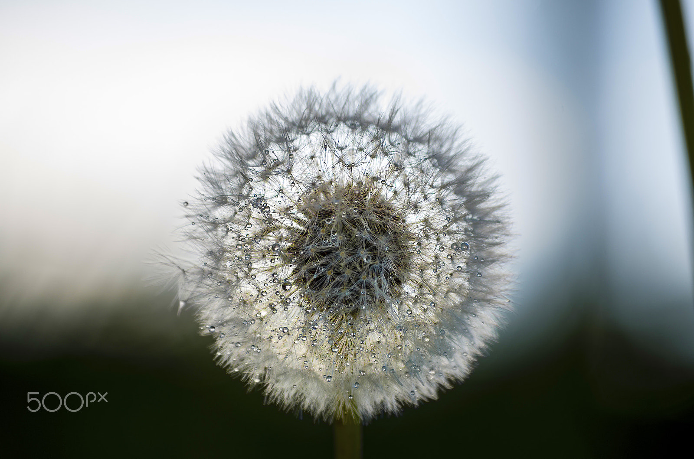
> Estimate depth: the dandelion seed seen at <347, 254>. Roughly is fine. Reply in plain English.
In camera coordinates, the dandelion seed seen at <347, 254> has a depth of 5 cm.
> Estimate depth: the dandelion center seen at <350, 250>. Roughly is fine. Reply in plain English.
In camera coordinates, the dandelion center seen at <350, 250> has a depth of 5 cm.
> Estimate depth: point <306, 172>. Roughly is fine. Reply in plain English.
In camera coordinates, point <306, 172> has a depth of 6 cm.
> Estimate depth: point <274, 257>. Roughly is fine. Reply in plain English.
In camera coordinates, point <274, 257> has a depth of 6 cm.
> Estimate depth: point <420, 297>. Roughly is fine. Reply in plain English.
In camera coordinates, point <420, 297> has a depth of 6 cm.
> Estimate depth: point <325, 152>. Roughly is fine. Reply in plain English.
In camera coordinates, point <325, 152> has a depth of 6 cm.
